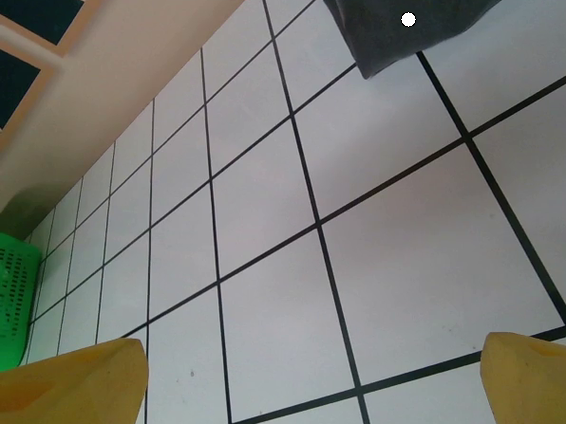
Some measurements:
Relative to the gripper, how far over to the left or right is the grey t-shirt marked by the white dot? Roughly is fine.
Right 6 cm
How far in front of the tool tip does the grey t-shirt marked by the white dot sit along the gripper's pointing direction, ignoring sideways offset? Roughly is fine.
17 cm
